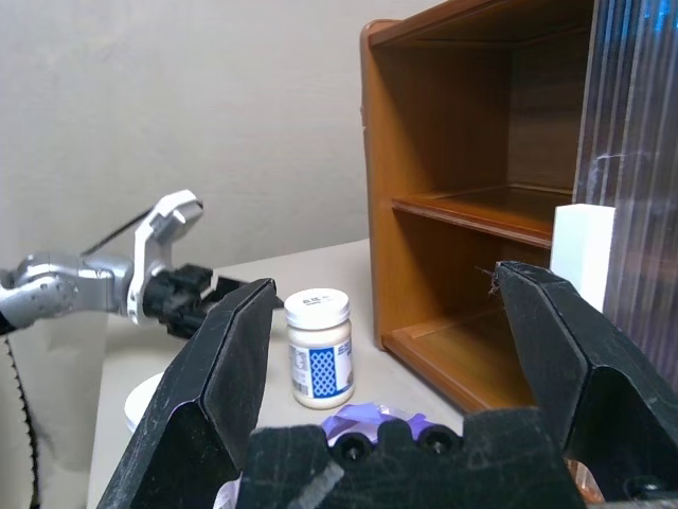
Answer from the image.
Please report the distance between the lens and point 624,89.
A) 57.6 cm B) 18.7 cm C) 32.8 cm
B
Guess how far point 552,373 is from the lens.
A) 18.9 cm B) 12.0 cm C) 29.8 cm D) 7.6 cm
D
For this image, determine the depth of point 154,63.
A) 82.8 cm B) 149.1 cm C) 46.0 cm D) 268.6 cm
A
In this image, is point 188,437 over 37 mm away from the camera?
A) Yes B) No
A
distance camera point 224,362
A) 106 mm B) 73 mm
B
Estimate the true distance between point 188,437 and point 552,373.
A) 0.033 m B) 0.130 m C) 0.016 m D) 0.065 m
D
